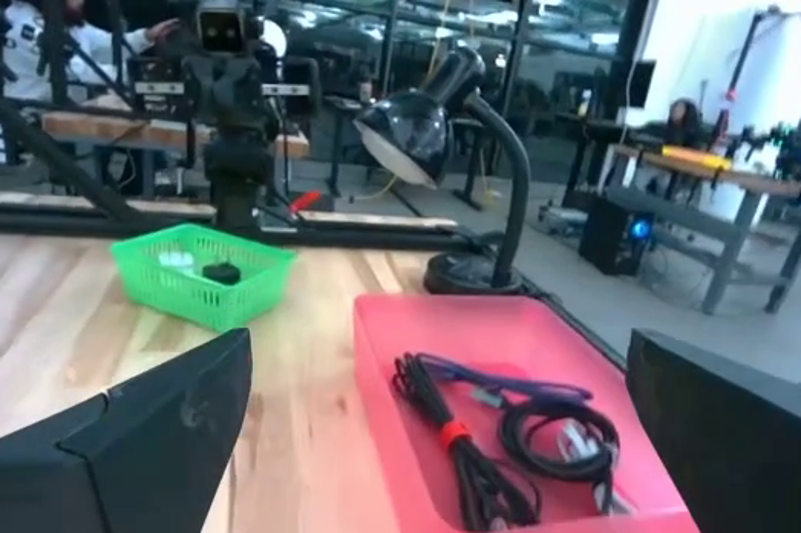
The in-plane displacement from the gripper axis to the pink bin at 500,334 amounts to 8.3 centimeters right and 17.4 centimeters down.
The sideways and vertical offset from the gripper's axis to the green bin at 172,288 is 23.7 centimeters left and 13.0 centimeters down.
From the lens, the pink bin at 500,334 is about 49.2 centimeters away.
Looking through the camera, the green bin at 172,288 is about 48.5 centimeters away.
